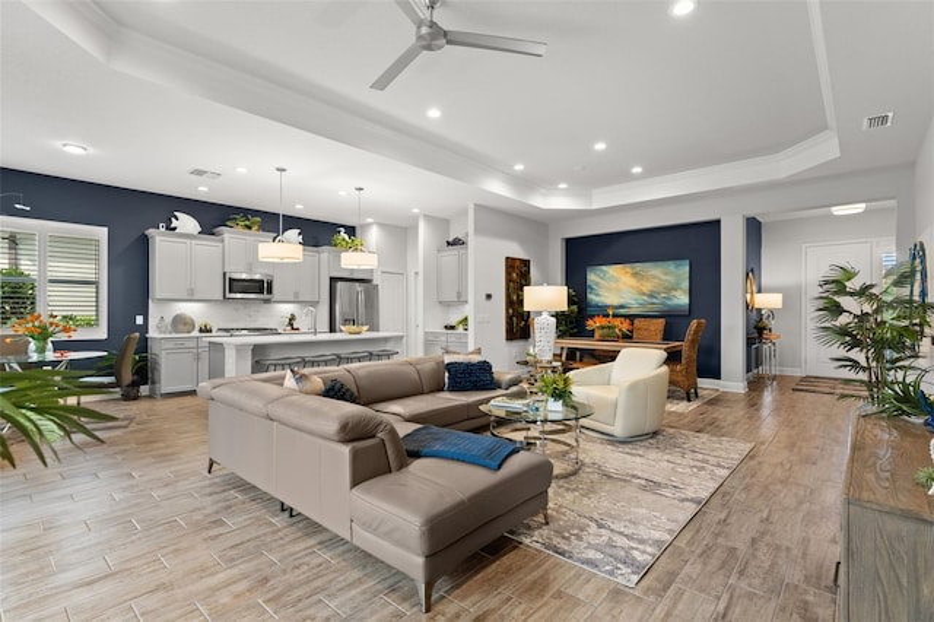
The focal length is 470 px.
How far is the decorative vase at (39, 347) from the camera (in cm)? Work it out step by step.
Edges: (27, 348), (54, 348)
Physical span ≈ 26.2 cm
Span in pixels = 54 - 27 = 27 px
Distance from the camera = focal length × physical span / span in pixels = 470 × 26.2 / 27 = 456.1 cm
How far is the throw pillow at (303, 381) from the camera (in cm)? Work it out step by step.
Edges: (284, 376), (324, 387)
Physical span ≈ 29.9 cm
Span in pixels = √((324 - 284)² + (387 - 376)²) = 41 px
Distance from the camera = focal length × physical span / span in pixels = 470 × 29.9 / 41 = 342.8 cm
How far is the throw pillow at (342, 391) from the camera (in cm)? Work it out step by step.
Edges: (321, 393), (359, 401)
Physical span ≈ 29.2 cm
Span in pixels = √((359 - 321)² + (401 - 393)²) = 39 px
Distance from the camera = focal length × physical span / span in pixels = 470 × 29.2 / 39 = 351.9 cm
